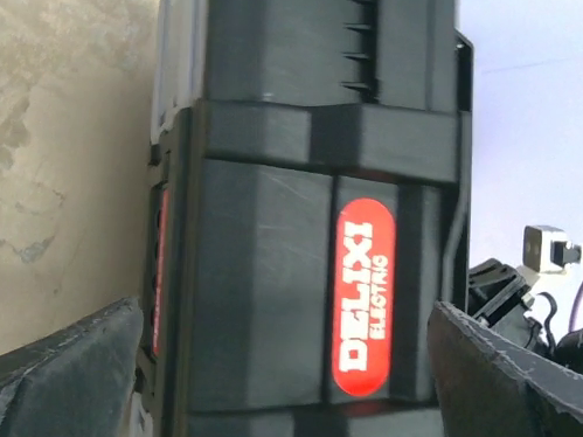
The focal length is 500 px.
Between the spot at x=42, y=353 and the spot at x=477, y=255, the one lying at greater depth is the spot at x=477, y=255.
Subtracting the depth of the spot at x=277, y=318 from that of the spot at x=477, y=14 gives 63 centimeters.
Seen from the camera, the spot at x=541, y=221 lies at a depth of 91 centimeters.
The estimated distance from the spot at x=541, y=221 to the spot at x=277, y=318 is 84 centimeters.
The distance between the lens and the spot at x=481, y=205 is 98 centimeters.
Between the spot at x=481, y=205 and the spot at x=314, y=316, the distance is 86 centimeters.
